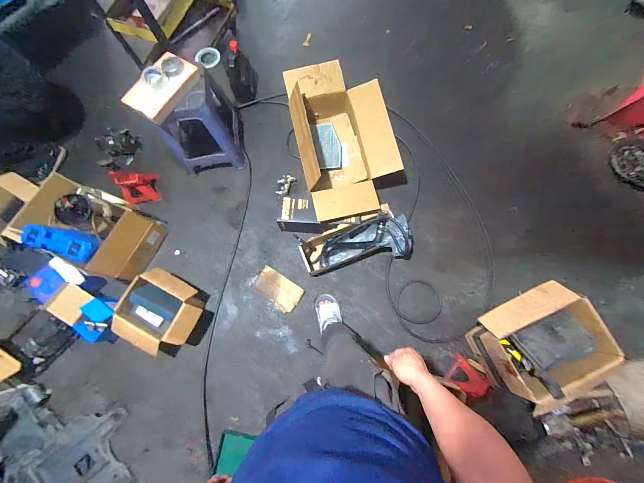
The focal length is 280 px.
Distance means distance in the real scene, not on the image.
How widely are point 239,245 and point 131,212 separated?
538 mm

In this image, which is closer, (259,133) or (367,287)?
(367,287)

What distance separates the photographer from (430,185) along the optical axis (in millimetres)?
1614

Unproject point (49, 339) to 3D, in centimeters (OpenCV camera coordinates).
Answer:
(-134.8, 48.8, 137.8)

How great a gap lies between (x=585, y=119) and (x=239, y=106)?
246.2 cm

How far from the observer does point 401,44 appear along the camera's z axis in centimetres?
211.6

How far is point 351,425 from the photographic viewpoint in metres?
0.43

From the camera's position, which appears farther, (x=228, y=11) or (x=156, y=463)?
(x=228, y=11)

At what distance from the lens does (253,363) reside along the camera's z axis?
143.8 cm

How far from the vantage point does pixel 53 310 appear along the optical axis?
4.473 ft

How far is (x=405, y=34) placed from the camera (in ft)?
6.81

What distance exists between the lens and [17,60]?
1735 millimetres

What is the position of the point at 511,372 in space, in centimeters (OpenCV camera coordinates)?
(78.6, 54.3, 115.6)

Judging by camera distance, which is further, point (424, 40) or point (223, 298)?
point (424, 40)

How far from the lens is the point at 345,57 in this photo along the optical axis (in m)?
2.16

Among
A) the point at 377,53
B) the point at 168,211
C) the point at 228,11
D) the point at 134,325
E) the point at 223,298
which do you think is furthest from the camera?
the point at 377,53

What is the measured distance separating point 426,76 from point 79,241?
8.058ft

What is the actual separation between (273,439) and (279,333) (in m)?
1.09

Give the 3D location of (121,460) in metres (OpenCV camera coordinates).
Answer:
(-0.969, 1.062, 1.347)

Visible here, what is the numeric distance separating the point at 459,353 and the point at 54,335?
2.05 meters

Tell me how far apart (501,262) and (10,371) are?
2547 mm

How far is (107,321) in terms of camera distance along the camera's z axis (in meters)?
1.38

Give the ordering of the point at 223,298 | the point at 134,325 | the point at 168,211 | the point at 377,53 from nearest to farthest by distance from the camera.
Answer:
1. the point at 134,325
2. the point at 223,298
3. the point at 168,211
4. the point at 377,53
